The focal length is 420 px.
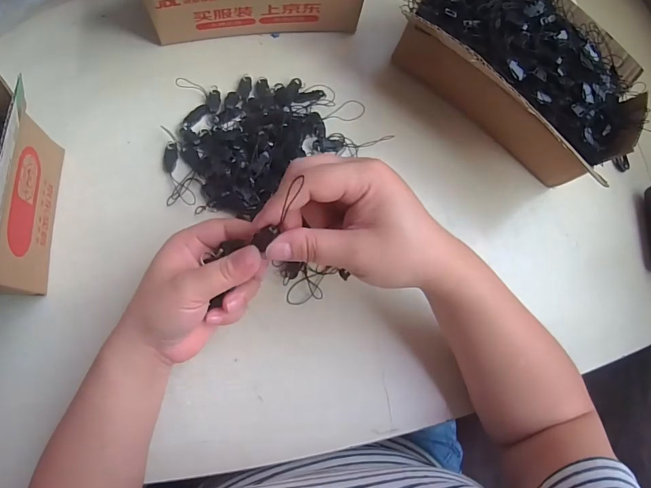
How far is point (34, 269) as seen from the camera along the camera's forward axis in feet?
0.964

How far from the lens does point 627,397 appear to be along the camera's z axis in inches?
20.81

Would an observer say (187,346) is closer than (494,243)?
Yes

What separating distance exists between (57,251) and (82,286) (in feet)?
0.148

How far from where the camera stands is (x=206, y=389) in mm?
320

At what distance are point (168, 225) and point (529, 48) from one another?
1.132 ft

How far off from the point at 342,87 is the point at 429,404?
302mm

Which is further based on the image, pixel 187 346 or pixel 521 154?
pixel 521 154

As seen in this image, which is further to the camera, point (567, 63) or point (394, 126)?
point (394, 126)

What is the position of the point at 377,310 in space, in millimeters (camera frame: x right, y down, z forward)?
(45, 56, 352)

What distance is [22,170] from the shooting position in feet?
0.880

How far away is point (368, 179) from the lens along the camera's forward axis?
23.1cm

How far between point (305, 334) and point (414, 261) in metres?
0.135

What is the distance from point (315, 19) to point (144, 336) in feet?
1.088

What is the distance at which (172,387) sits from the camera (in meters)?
0.317

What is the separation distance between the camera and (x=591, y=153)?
12.18 inches

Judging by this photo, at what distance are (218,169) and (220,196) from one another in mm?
24

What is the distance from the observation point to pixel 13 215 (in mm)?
257

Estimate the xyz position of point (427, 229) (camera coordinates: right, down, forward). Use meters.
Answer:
(0.060, -0.010, 0.244)

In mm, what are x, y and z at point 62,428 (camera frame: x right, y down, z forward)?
(-194, 131, 241)

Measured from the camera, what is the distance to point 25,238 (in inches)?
10.85
